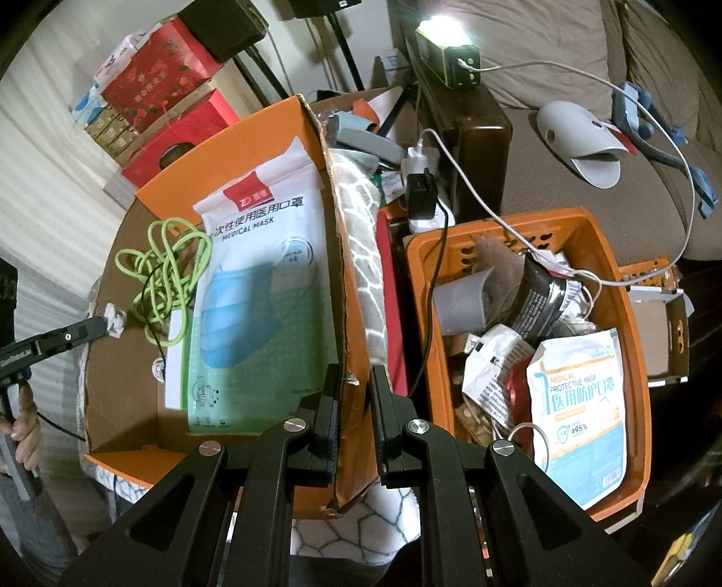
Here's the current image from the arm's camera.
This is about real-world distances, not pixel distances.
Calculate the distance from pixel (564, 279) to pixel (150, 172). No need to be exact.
approx. 33 in
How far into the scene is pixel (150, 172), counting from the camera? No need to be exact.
approx. 20 in
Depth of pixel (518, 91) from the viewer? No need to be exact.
approx. 17 in
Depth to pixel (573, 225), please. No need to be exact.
approx. 10 in
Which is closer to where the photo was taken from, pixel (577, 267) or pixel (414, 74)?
pixel (577, 267)
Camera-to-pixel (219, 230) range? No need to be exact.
approx. 10 in
